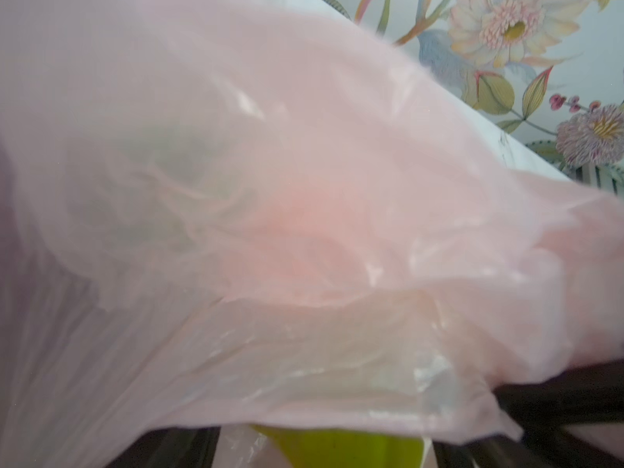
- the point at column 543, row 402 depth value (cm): 7.4
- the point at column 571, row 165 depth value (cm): 37.3
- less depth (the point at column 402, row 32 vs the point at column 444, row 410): point at column 444, row 410
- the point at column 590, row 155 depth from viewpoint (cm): 35.2
